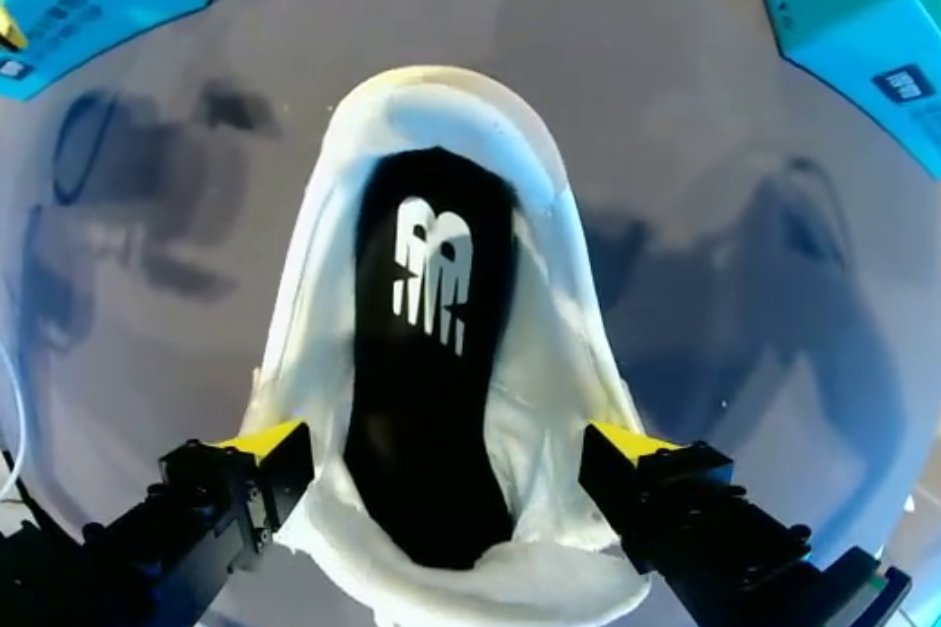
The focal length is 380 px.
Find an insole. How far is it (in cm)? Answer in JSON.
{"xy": [436, 241], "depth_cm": 14.2}
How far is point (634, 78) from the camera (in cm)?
16.7
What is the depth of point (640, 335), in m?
0.183
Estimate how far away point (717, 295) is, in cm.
17.8
